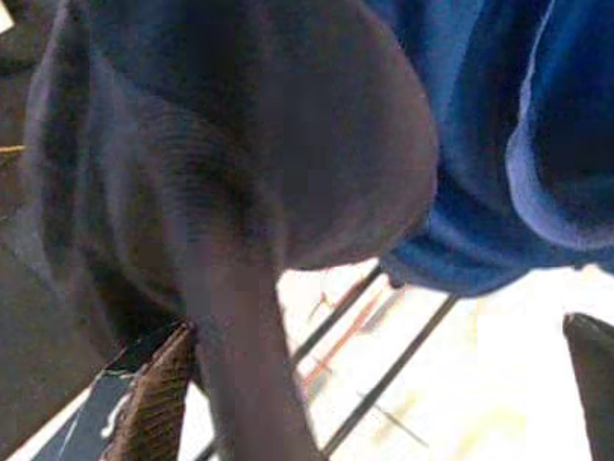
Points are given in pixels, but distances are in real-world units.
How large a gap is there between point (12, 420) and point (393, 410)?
532mm

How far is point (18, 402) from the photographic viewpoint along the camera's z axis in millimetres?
880

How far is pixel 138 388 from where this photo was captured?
3.28 inches

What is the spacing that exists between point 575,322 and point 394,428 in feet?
2.548

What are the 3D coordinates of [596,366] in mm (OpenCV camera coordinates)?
(47, 22, 97)

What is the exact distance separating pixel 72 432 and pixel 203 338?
0.092 ft

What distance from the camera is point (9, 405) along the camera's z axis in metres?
0.878

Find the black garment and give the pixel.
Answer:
(226,108)

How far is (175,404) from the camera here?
0.301ft

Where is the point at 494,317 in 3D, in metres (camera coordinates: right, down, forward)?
(0.288, 0.134, 0.920)

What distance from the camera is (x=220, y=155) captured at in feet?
0.319

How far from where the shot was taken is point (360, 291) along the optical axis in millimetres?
857

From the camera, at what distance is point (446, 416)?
0.842 metres

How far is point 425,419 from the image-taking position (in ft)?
2.765
